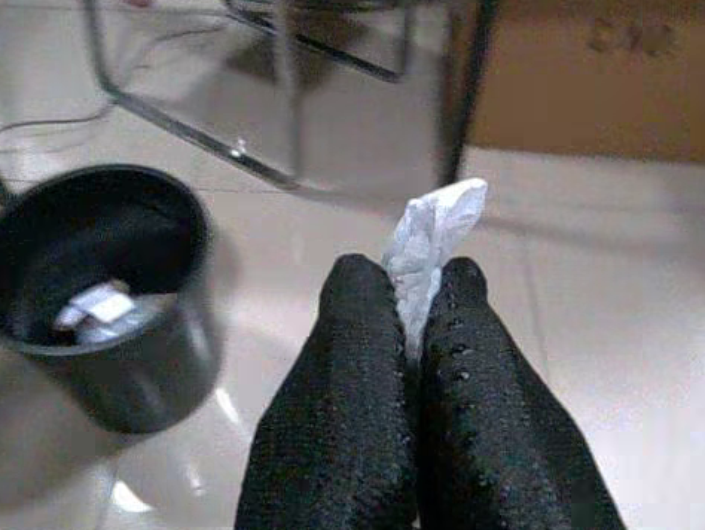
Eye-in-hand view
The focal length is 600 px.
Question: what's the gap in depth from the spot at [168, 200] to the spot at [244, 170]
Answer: approx. 30.4 centimeters

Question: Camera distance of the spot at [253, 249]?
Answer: approx. 90.7 centimeters

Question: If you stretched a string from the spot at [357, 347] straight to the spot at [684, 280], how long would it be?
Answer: approx. 94.9 centimeters

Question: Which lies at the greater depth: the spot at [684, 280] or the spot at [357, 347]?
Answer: the spot at [684, 280]

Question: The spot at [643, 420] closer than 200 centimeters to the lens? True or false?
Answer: true

